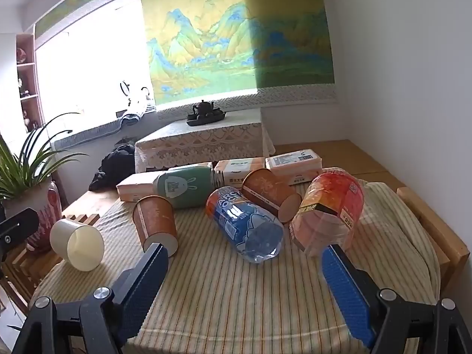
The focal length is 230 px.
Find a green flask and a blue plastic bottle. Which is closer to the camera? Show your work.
Green flask: pixel (185, 188), depth ≈ 41.0 cm
Blue plastic bottle: pixel (247, 224), depth ≈ 26.9 cm
Compare the depths: 26.9 < 41.0
Closer to the camera: blue plastic bottle
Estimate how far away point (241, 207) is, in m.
0.30
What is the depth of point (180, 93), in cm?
171.0
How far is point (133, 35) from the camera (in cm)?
190.0
